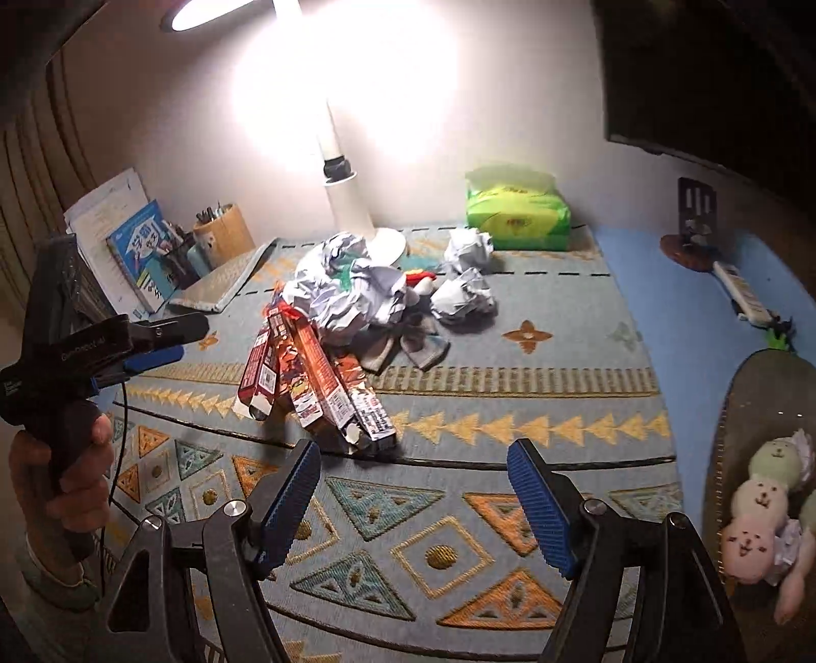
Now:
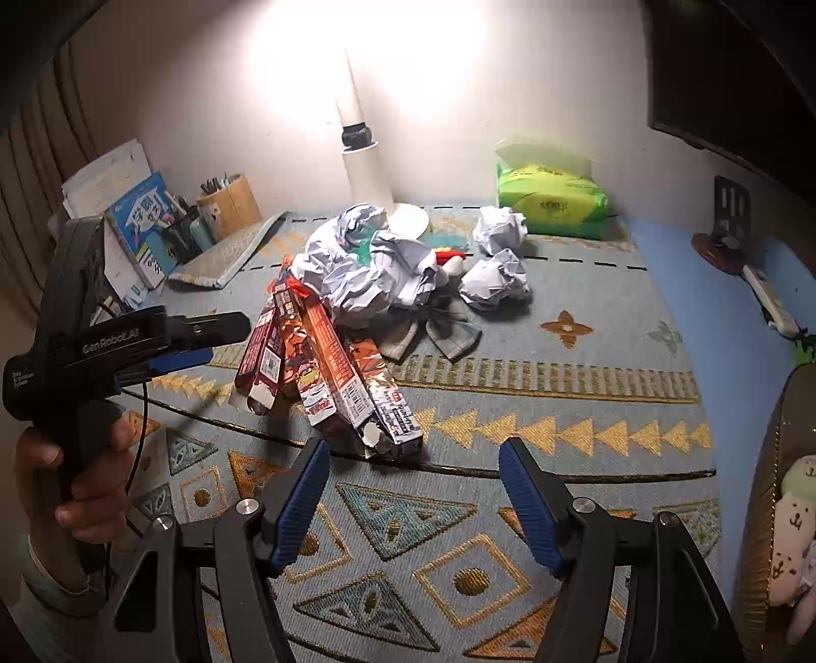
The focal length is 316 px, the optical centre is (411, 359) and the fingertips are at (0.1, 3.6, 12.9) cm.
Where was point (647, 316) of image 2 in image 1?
[607, 320]
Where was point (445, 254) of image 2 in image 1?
[417, 276]
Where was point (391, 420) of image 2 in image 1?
[369, 421]
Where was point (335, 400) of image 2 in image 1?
[323, 406]
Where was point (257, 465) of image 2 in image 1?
[257, 466]
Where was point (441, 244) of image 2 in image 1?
[416, 265]
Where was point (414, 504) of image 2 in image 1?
[391, 491]
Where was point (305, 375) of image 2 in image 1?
[296, 386]
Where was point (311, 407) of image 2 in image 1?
[302, 412]
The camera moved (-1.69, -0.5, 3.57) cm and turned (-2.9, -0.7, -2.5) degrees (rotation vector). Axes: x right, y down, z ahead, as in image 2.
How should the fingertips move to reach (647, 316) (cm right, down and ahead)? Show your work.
Match in image 1: (607, 320)
Lens distortion: too large to triangulate
Estimated depth ≈ 22.6 cm
Right of the camera ≈ 21.5 cm
Down from the camera ≈ -3.9 cm
Offset = (right, down, depth) - fingertips = (21.5, -3.9, 22.6) - (0.1, 3.6, 12.9) = (21.4, -7.5, 9.7) cm
Between the fingers? no
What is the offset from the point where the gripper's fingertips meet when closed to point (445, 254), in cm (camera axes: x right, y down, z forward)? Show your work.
Match in image 1: (417, 276)
Lens distortion: too large to triangulate
Estimated depth ≈ 26.8 cm
Right of the camera ≈ 3.1 cm
Down from the camera ≈ -9.4 cm
Offset = (right, down, depth) - fingertips = (3.1, -9.4, 26.8) - (0.1, 3.6, 12.9) = (3.0, -13.0, 13.9) cm
Between the fingers? no
